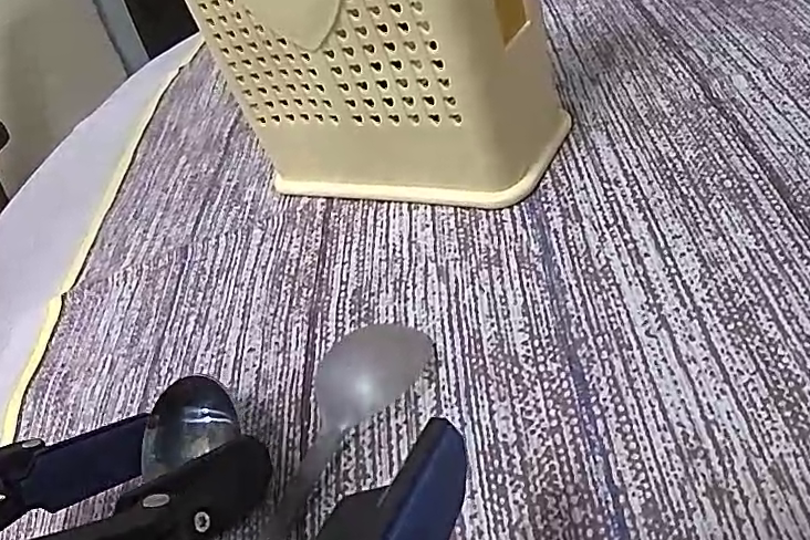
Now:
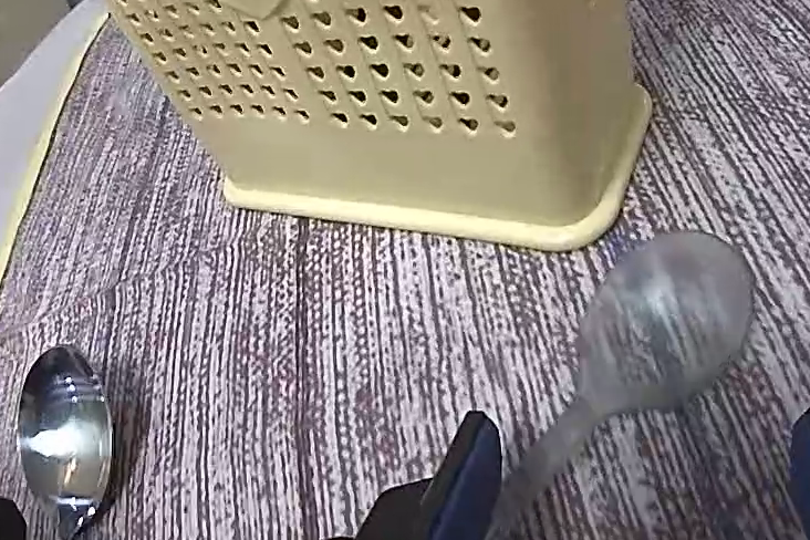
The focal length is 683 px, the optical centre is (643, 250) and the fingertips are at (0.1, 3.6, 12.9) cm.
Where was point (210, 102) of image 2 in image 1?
[272, 113]
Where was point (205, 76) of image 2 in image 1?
[270, 94]
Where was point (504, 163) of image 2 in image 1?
[456, 147]
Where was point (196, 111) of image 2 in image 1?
[262, 119]
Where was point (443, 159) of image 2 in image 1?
[419, 146]
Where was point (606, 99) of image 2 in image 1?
[528, 109]
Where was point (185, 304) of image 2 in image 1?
[240, 252]
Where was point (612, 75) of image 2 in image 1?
[533, 94]
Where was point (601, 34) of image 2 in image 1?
[519, 67]
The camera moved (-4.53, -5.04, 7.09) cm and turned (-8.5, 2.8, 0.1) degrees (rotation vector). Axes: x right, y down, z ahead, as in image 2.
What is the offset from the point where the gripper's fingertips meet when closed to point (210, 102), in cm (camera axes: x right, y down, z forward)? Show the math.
Same point in image 1: (272, 113)
Lens distortion: significant, but it mostly cancels in the depth
With the camera's turn undone = (272, 113) rotated by (8.5, -2.8, -0.1) degrees = (210, -2)
Shift in y = -2 - 102 = -104 px
Pixels from centre = -2 - 250 = -252 px
Depth = (focal length × move down - pixels from centre × move ahead) / shift = (683 × (-5.04) - (-252) × 7.09) / (-104) = (-3442.32 - (-1786.68)) / (-104) = -1655.64 / (-104) = 15.9 cm
Right of the camera ≈ -12.0 cm
Down from the camera ≈ -4.1 cm
From the fingertips = (right, down, depth) - fingertips = (-12.0, -4.1, 15.9) - (0.1, 3.6, 12.9) = (-12.1, -7.7, 3.0) cm
Between the fingers? no
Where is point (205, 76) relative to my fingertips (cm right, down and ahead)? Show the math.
Same point in image 1: (270, 94)
Lens distortion: significant, but it mostly cancels in the depth
With the camera's turn undone = (270, 94) rotated by (8.5, -2.8, -0.1) degrees = (206, -23)
Shift in y = -23 - 76 = -99 px
Pixels from centre = -23 - 250 = -273 px
Depth = (focal length × move down - pixels from centre × move ahead) / shift = (683 × (-5.04) - (-273) × 7.09) / (-99) = (-3442.32 - (-1935.57)) / (-99) = -1506.75 / (-99) = 15.2 cm
Right of the camera ≈ -11.8 cm
Down from the camera ≈ -4.7 cm
From the fingertips = (right, down, depth) - fingertips = (-11.8, -4.7, 15.2) - (0.1, 3.6, 12.9) = (-11.9, -8.3, 2.3) cm
Between the fingers? no
